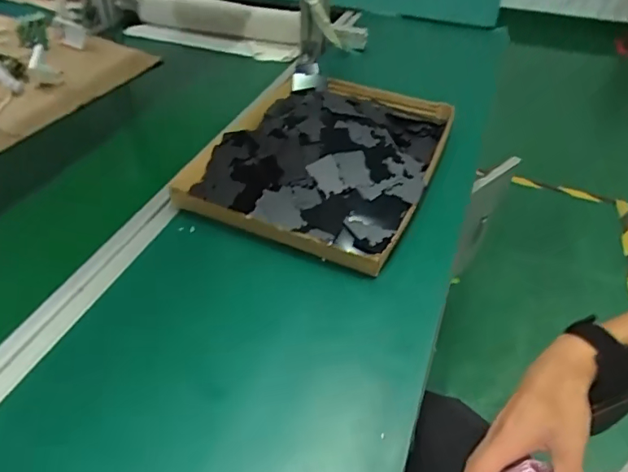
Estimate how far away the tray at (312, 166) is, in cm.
62.3
